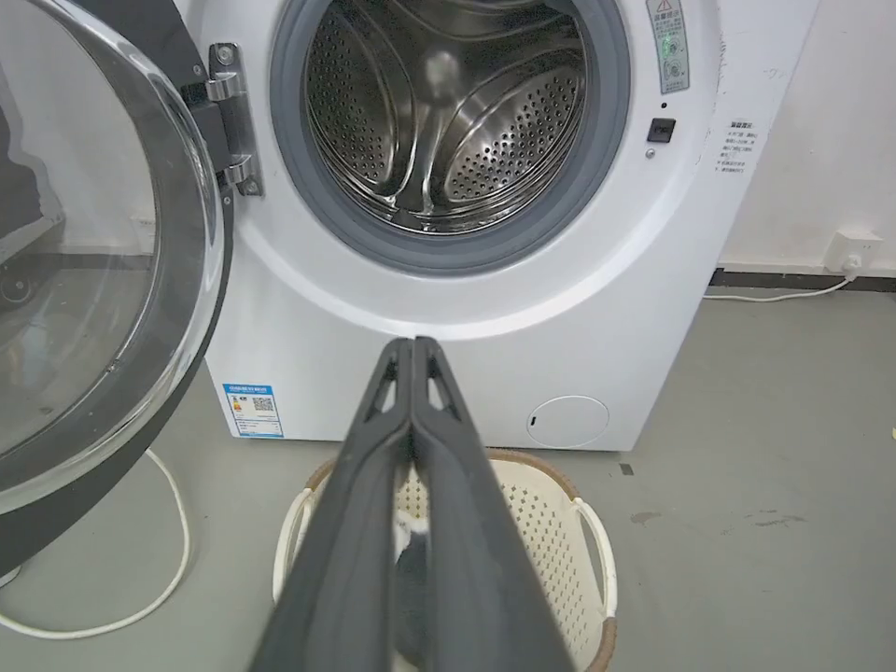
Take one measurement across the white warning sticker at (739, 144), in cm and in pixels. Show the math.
True size ≈ 4.7 cm
Endpoints: (731, 173), (747, 120)
Size in the image = √((747 − 731)² + (173 − 120)²) = 55 px
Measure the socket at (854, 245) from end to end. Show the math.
True size ≈ 10.6 cm
Endpoints: (841, 272), (863, 229)
Size in the image = √((863 − 841)² + (272 − 229)²) = 48 px
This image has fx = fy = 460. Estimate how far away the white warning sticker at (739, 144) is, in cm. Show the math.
Distance = focal length × true size ÷ size in the image = 460 × 4.7 ÷ 55 = 39.3 cm
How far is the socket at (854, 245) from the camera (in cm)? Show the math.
Distance = focal length × true size ÷ size in the image = 460 × 10.6 ÷ 48 = 101.6 cm
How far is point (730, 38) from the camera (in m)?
0.366
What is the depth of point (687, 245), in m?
0.475
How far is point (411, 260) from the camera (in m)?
0.524
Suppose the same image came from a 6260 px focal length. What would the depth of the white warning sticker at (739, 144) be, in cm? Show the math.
Distance = focal length × true size ÷ size in the image = 6260 × 4.7 ÷ 55 = 534.9 cm
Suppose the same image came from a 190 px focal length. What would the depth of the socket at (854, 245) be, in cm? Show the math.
Distance = focal length × true size ÷ size in the image = 190 × 10.6 ÷ 48 = 42.0 cm
